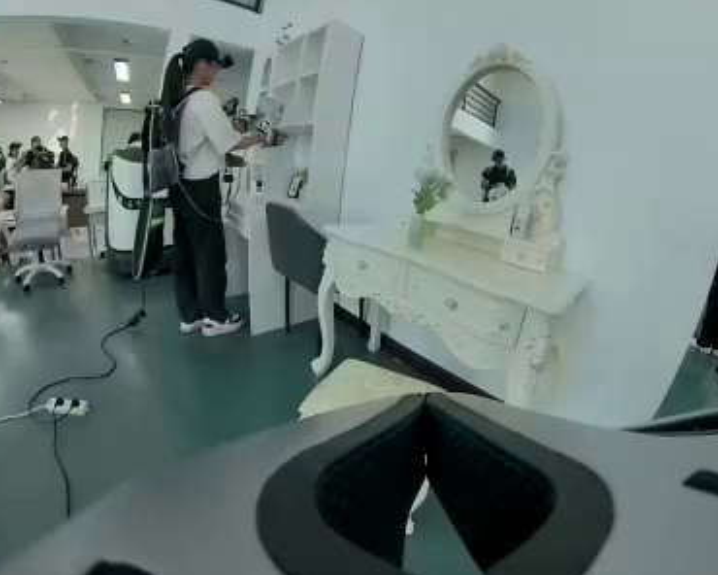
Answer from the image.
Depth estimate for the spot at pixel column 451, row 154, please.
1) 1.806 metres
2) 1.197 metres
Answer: 2
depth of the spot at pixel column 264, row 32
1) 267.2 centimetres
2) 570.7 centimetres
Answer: 1
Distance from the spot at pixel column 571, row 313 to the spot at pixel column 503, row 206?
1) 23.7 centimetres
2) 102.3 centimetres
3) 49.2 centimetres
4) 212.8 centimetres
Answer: 3
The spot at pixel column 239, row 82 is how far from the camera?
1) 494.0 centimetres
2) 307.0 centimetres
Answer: 2
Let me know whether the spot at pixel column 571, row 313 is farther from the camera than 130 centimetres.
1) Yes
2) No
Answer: 2
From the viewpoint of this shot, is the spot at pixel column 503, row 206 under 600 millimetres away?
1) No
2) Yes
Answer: 1
